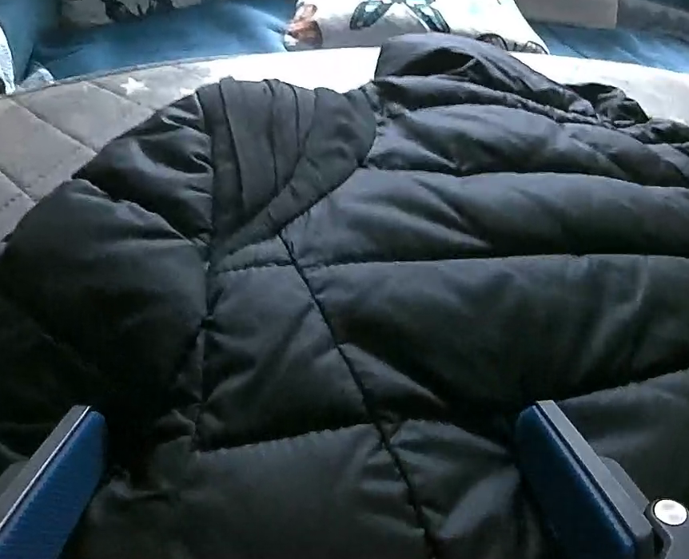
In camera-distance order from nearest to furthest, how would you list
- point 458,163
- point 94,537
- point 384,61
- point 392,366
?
point 94,537 → point 392,366 → point 458,163 → point 384,61

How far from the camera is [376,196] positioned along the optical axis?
0.602 ft

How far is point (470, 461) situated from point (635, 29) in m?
2.214

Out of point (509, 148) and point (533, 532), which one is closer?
point (533, 532)

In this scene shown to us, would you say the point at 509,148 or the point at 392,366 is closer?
the point at 392,366

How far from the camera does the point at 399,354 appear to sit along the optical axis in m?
0.142

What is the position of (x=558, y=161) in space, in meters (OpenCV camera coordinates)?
(0.106, -0.057, 0.220)

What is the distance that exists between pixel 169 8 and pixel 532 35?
113.4 cm

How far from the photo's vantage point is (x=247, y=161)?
0.603 feet

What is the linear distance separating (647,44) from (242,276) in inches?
80.98

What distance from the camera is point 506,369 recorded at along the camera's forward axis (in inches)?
5.65

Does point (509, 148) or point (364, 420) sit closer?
point (364, 420)

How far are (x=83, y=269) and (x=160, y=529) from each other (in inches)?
3.36

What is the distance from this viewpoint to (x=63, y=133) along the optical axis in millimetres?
367

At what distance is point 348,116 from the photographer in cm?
21.4

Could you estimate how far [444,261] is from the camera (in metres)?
0.166

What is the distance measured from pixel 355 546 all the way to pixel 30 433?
10.5cm

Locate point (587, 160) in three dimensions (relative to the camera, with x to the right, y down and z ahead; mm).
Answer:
(125, -60, 224)

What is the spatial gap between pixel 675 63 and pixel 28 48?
2.221m

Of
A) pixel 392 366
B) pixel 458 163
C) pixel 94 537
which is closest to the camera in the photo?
pixel 94 537

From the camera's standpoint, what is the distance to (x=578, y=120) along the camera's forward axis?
10.30 inches

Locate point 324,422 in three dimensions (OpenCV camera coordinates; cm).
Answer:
(-0.5, 3.9, 13.1)

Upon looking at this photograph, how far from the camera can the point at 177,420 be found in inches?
5.11
